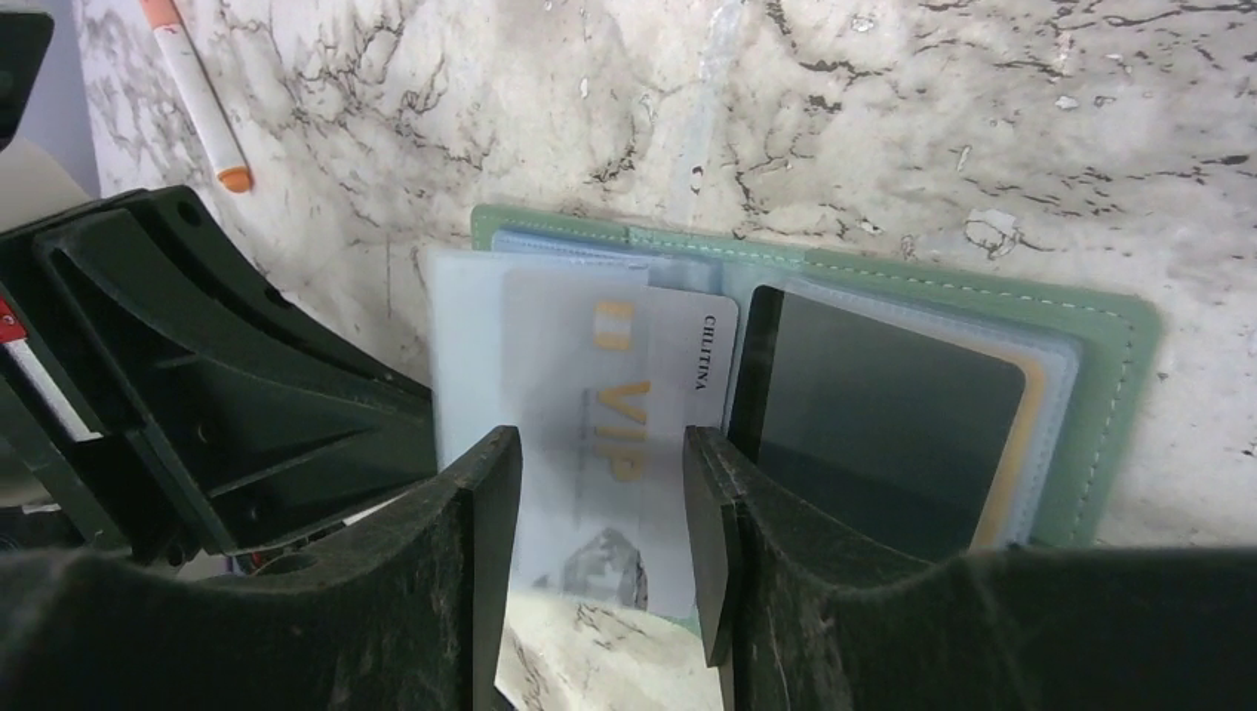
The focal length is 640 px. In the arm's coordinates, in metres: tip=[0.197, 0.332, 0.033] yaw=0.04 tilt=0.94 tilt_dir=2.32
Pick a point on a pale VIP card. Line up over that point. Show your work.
Pale VIP card: pixel (617, 348)
Where the gripper would land: (638, 426)
Gap right in the picture ~ -0.005 m
Gap up in the picture ~ 0.018 m
Picture right, in the arm's axes = (cos(yaw), sin(yaw)) = (cos(0.04), sin(0.04)) = (0.999, 0.040)
Picture up, in the arm's axes = (-sin(yaw), cos(yaw)) = (-0.040, 0.999)
Move = gap right * picture right + gap up * picture up = -0.005 * (0.999, 0.040) + 0.018 * (-0.040, 0.999) = (-0.006, 0.018) m
Goal = tip + move = (0.197, 0.332) + (-0.006, 0.018) = (0.191, 0.350) m
Distance to move = sqrt((-0.006)**2 + 0.018**2) = 0.019 m
Lined up before the move (within 0.02 m)? 0.019 < 0.02, so yes
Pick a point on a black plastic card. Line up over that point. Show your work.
Black plastic card: pixel (875, 408)
Where the gripper would land: (638, 426)
Gap right in the picture ~ 0.056 m
Gap up in the picture ~ 0.015 m
Picture right, in the arm's axes = (cos(yaw), sin(yaw)) = (cos(0.04), sin(0.04)) = (0.999, 0.040)
Picture up, in the arm's axes = (-sin(yaw), cos(yaw)) = (-0.040, 0.999)
Move = gap right * picture right + gap up * picture up = 0.056 * (0.999, 0.040) + 0.015 * (-0.040, 0.999) = (0.055, 0.017) m
Goal = tip + move = (0.197, 0.332) + (0.055, 0.017) = (0.252, 0.349) m
Distance to move = sqrt(0.055**2 + 0.017**2) = 0.058 m
Lined up before the move (within 0.02 m)? 0.058 >= 0.02, so no
